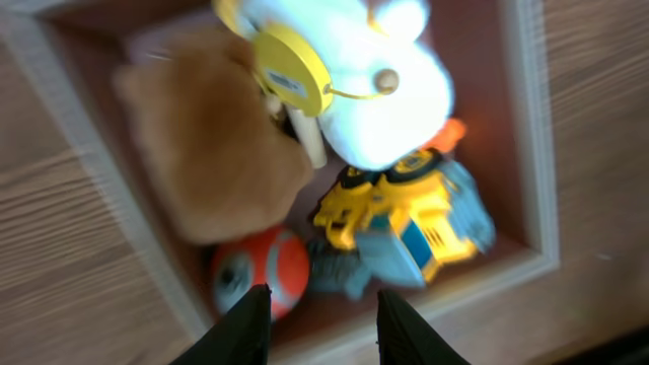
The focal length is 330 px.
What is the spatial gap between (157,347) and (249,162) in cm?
20.8

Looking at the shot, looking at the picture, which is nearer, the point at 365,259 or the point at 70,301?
the point at 365,259

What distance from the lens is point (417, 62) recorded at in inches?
6.13

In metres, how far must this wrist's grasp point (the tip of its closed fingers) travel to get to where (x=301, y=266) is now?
0.095

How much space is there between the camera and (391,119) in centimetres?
16.4

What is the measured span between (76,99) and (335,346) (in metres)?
0.191

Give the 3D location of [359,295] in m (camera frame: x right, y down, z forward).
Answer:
(0.019, 0.067, 0.197)

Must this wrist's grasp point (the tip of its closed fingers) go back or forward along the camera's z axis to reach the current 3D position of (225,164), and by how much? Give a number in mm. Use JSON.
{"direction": "forward", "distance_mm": 53}

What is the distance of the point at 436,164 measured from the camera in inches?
6.90

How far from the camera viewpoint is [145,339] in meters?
0.261

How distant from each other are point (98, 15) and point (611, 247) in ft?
1.433

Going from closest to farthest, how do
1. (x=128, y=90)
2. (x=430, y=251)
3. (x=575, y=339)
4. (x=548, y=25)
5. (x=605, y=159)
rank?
(x=128, y=90) < (x=430, y=251) < (x=548, y=25) < (x=605, y=159) < (x=575, y=339)

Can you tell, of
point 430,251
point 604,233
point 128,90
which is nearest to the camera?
point 128,90

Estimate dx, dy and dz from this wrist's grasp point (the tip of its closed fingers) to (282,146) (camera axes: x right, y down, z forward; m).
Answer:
(-0.021, -0.052, 0.071)

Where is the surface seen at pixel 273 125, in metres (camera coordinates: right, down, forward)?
(-0.027, -0.029, 0.163)

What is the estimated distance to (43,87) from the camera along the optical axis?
0.196m

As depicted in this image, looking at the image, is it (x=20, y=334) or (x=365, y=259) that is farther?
(x=20, y=334)

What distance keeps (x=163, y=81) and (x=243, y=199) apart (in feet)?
0.201

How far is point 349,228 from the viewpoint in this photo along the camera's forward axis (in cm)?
19.0

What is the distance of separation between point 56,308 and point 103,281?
0.041m

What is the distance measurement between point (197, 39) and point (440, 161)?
0.446ft

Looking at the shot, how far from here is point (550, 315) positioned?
1.047 feet

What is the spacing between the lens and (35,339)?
0.246 meters

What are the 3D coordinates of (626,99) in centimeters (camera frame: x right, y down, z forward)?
(23.6, -6.5, 25.7)

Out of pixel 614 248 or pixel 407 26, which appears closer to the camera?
pixel 407 26

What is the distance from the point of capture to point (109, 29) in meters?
0.187

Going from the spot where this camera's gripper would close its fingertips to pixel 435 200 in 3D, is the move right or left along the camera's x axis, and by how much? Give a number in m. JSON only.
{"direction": "right", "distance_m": 0.056}
